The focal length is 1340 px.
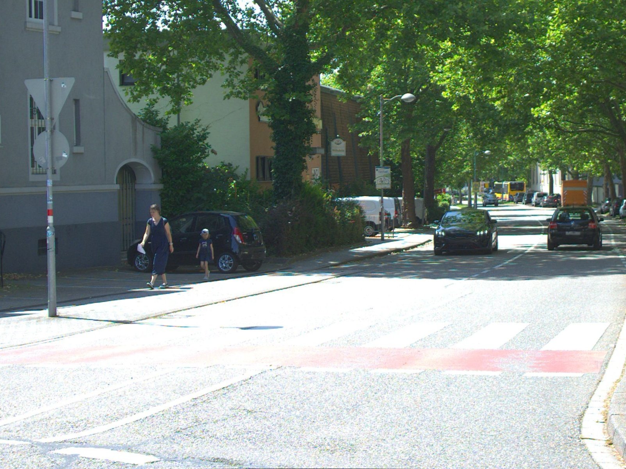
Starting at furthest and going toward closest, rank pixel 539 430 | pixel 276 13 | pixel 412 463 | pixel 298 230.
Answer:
1. pixel 276 13
2. pixel 298 230
3. pixel 539 430
4. pixel 412 463

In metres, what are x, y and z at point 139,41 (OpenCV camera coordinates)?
(-5.04, -5.58, 38.87)

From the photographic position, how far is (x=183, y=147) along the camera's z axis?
37614 millimetres

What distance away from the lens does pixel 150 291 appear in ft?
85.6

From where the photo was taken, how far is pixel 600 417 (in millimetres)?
9704

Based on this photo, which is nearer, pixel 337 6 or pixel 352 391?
pixel 352 391

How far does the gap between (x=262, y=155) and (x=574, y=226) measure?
35.9 feet

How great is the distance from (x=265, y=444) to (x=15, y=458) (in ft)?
5.27

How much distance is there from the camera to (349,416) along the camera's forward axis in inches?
385

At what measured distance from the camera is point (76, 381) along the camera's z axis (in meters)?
12.2

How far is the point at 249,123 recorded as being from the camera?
1826 inches

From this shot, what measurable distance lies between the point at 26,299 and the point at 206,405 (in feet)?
47.9

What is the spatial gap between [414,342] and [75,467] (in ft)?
24.6

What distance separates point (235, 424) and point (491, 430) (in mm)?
1833

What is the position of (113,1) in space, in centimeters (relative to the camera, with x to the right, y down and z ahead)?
(-525, -609, 3518)

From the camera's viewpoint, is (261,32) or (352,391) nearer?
(352,391)

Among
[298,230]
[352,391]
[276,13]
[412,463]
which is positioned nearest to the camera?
[412,463]

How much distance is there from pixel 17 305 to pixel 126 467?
15569 mm

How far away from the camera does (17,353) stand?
49.0ft

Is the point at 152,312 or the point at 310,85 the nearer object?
the point at 152,312

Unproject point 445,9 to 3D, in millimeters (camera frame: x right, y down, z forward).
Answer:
(3418, -5794, 34648)

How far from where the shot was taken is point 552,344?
14.7m

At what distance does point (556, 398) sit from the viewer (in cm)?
1070
